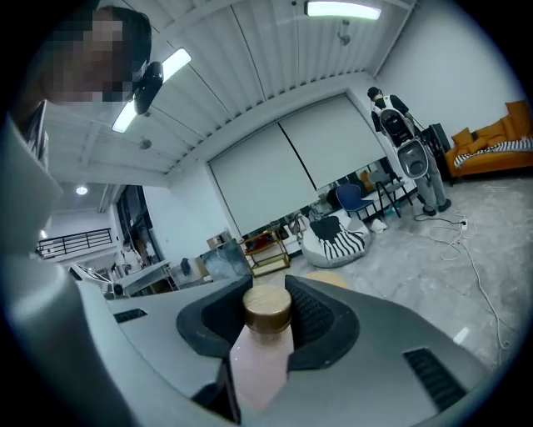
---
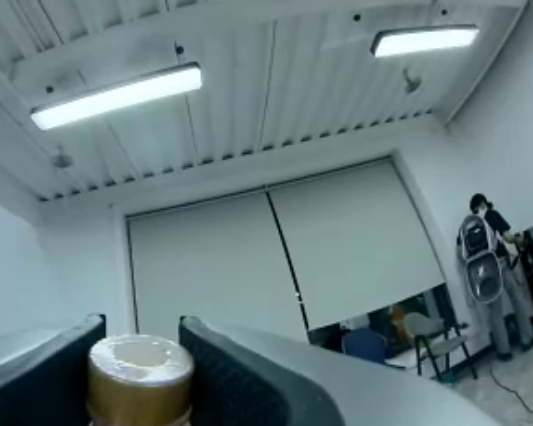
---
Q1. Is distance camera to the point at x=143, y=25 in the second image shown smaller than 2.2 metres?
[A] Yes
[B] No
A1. A

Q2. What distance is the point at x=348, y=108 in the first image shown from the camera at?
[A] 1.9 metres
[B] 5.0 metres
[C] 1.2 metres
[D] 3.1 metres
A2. A

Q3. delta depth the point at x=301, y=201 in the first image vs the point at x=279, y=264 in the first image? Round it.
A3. 0.3 metres.

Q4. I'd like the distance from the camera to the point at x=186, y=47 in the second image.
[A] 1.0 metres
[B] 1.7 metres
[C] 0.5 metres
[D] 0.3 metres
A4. B

